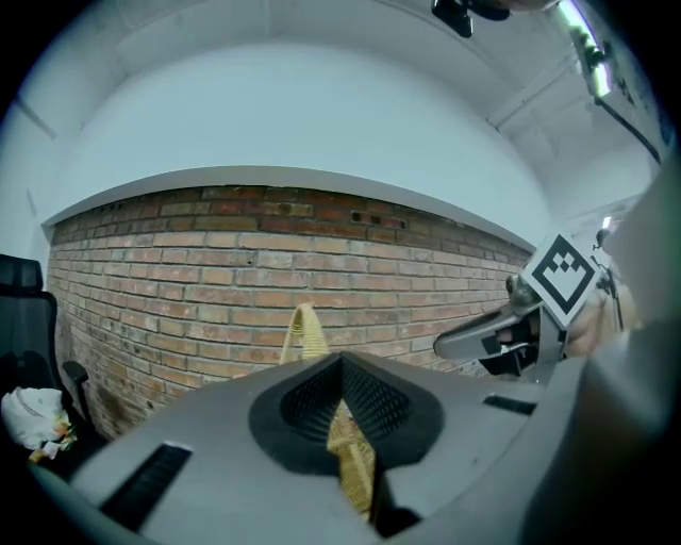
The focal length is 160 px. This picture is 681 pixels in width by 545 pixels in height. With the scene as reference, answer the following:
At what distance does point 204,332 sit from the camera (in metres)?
0.395

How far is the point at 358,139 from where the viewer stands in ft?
1.411

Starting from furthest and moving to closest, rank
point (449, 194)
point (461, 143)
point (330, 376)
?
point (461, 143) → point (449, 194) → point (330, 376)

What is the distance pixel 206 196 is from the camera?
0.438 metres

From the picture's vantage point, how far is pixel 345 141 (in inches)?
16.46

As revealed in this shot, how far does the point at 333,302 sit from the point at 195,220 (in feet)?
1.794

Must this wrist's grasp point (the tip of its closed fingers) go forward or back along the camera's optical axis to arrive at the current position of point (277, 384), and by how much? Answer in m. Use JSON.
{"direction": "back", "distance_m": 0.047}

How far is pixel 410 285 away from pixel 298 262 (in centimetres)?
40.9

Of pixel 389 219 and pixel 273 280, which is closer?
pixel 273 280

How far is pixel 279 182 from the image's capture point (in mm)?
439

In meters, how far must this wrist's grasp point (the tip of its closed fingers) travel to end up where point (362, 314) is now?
0.421

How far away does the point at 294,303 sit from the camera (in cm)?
47.2

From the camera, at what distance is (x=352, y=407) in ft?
0.290

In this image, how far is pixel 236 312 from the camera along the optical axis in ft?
1.407

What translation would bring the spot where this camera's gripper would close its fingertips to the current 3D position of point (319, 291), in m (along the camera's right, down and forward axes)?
(-0.068, 0.001, 0.386)

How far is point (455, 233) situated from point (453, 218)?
0.098m

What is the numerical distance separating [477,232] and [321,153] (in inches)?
34.91

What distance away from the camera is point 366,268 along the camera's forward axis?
1.770ft

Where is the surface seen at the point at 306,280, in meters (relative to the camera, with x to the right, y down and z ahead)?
(-0.099, 0.021, 0.490)

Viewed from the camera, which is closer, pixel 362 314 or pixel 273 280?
pixel 273 280

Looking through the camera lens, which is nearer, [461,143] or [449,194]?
[449,194]

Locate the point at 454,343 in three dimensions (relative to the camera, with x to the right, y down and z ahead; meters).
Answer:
(0.130, 0.078, 0.150)

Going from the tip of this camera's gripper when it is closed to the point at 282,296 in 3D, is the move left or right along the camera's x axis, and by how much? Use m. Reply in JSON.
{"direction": "left", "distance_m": 0.179}

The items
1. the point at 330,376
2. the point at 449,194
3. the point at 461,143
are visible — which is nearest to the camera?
the point at 330,376

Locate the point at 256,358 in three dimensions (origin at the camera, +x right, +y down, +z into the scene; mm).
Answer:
(-249, 257, 425)

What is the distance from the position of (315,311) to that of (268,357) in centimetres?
20.3

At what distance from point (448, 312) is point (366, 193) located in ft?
1.926
